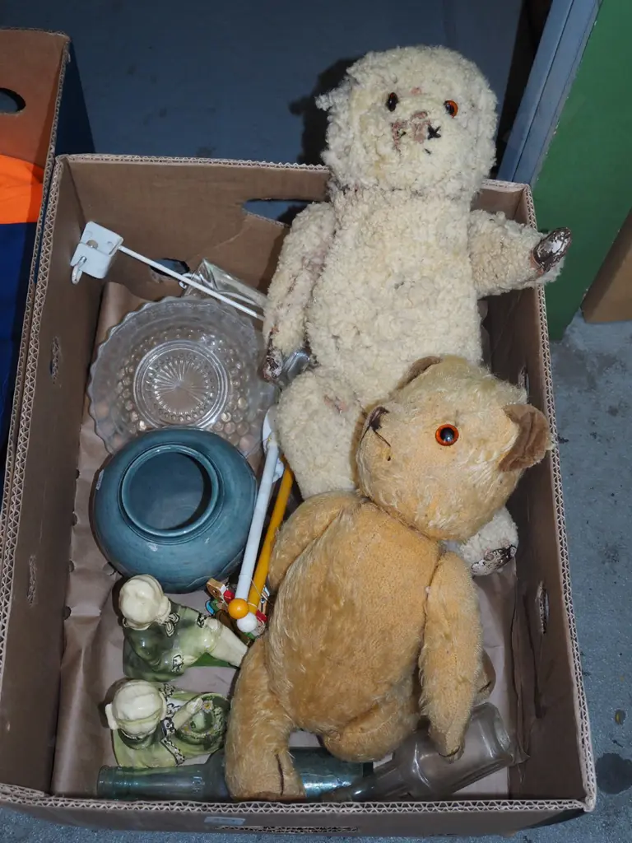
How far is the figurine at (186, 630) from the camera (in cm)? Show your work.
Opposite edges: (123, 646), (247, 647)
True size ≈ 10.5 cm
Size in the image = sqrt((247 - 123)^2 + (647 - 646)^2) = 124 px
Focal length ≈ 1020 px
Depth = focal length * true size / size in the image = 1020 * 10.5 / 124 = 86.4 cm
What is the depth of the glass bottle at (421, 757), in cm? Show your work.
Opposite edges: (324, 800), (499, 713)
True size ≈ 16.4 cm
Size in the image = sqrt((499 - 324)^2 + (800 - 713)^2) = 195 px
Depth = focal length * true size / size in the image = 1020 * 16.4 / 195 = 85.8 cm
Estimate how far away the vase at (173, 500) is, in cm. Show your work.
Opposite edges: (90, 505), (254, 505)
True size ≈ 14.8 cm
Size in the image = 254 - 90 = 164 px
Depth = focal length * true size / size in the image = 1020 * 14.8 / 164 = 92.0 cm
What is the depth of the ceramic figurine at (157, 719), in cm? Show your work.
Opposite edges: (103, 711), (227, 711)
True size ≈ 10.3 cm
Size in the image = 227 - 103 = 124 px
Depth = focal length * true size / size in the image = 1020 * 10.3 / 124 = 84.7 cm
